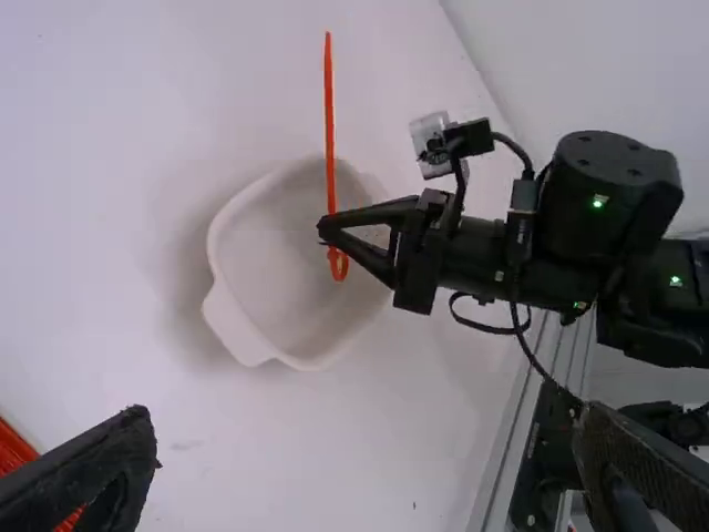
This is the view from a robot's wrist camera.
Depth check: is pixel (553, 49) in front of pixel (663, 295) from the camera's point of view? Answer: No
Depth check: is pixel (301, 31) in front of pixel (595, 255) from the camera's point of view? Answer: No
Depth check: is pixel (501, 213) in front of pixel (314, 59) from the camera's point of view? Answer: No
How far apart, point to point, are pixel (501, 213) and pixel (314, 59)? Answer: 40.2 cm
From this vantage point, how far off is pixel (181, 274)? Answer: 31.3 cm
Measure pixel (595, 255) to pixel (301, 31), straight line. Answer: 41.0 cm
